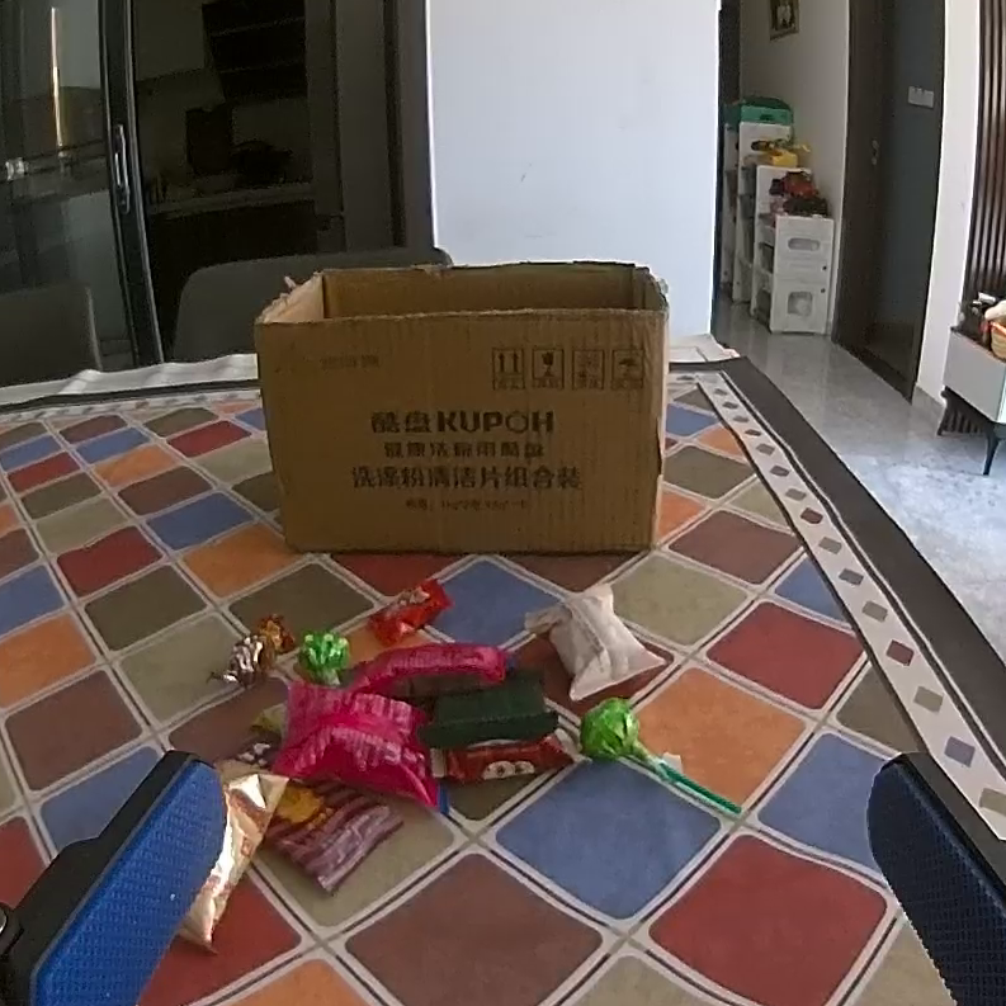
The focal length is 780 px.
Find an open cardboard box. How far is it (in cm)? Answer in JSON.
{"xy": [464, 409], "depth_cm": 42.3}
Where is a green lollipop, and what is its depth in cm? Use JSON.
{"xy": [614, 732], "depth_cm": 31.1}
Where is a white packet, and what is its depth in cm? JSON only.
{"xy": [601, 647], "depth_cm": 35.4}
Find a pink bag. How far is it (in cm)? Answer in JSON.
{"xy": [354, 736], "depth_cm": 29.2}
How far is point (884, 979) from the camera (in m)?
0.214
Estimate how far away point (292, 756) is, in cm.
29.0
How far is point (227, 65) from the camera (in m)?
2.725
